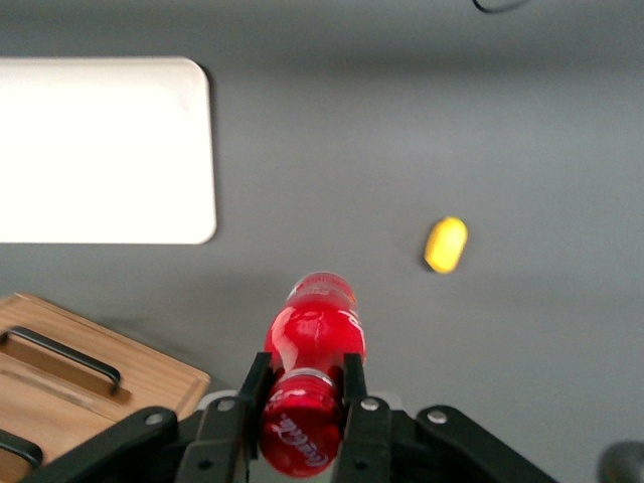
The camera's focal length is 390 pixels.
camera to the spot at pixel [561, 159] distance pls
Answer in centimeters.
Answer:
Maybe 58.8 cm.
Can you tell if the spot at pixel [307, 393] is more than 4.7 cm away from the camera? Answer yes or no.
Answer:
yes
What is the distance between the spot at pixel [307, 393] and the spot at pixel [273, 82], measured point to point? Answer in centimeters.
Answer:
approx 53.3 cm
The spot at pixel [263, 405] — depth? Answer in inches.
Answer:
Estimated at 5.1 in.
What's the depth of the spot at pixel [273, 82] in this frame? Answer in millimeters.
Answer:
Approximately 564 mm.
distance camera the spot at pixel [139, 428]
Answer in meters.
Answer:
Approximately 0.098 m.
